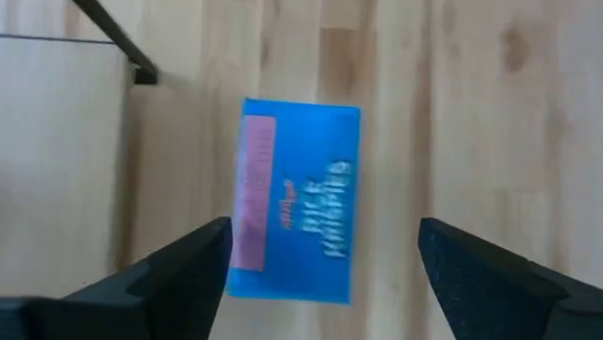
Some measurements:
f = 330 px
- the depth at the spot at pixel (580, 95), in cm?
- 25.7 centimetres
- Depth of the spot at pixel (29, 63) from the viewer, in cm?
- 19.2 centimetres
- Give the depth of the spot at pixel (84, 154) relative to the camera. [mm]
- 189 millimetres
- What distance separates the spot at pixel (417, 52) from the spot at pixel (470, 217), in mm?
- 131 millimetres
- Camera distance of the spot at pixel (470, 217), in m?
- 0.243 metres
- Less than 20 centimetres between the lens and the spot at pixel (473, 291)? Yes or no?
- yes
